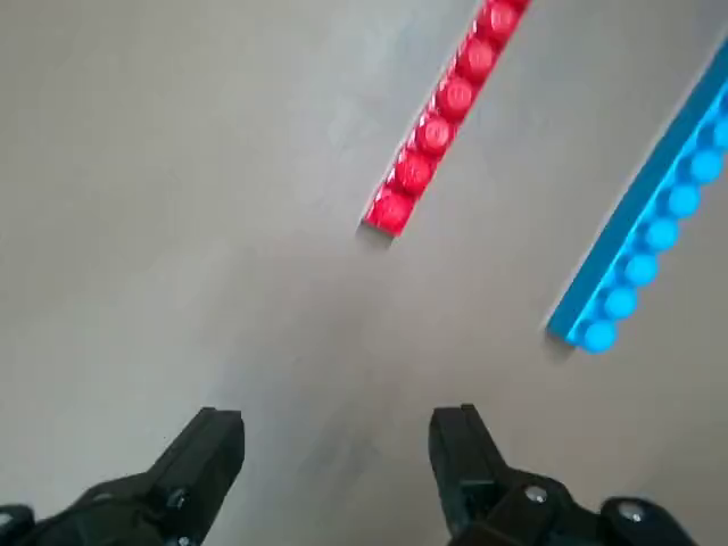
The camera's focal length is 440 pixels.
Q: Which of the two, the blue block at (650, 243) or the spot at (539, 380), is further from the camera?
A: spot at (539, 380)
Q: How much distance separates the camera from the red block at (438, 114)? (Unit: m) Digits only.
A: 0.333
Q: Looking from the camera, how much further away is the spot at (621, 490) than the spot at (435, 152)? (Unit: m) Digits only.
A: 0.099
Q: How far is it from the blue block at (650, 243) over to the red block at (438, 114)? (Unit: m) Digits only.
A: 0.199
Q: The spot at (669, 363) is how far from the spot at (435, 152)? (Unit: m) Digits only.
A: 0.310
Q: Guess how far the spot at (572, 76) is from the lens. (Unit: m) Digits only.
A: 0.375
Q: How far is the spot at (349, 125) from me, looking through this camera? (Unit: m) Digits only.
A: 0.366
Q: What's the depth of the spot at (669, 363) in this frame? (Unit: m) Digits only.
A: 0.420
